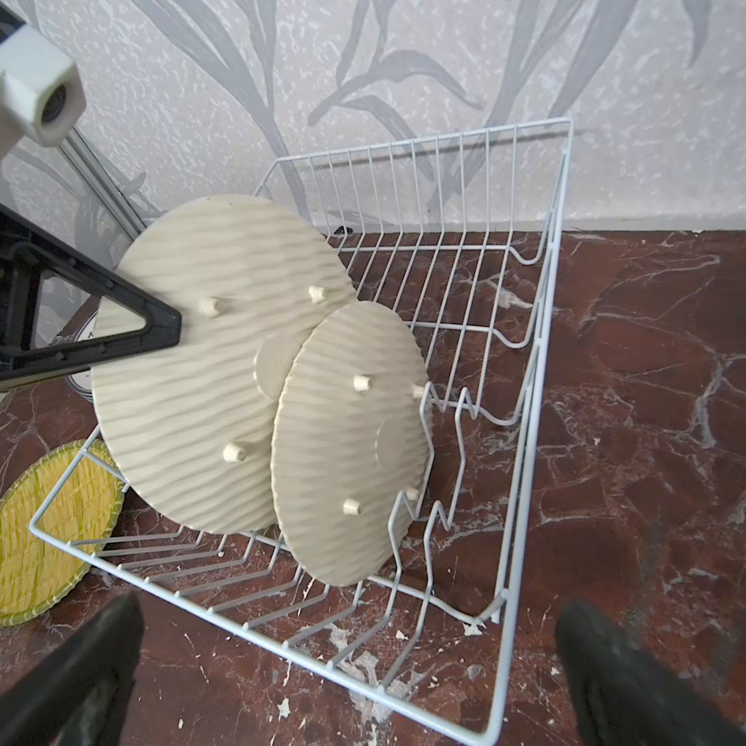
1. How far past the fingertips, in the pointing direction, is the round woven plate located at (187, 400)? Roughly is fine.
114 millimetres
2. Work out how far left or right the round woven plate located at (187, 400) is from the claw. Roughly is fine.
left 78 millimetres
